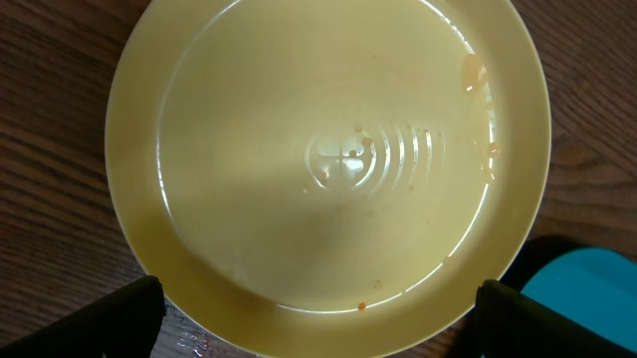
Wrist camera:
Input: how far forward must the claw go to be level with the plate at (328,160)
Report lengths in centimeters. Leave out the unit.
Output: 8
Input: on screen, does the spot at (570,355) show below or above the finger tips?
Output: below
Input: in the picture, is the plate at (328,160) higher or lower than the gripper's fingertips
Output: higher
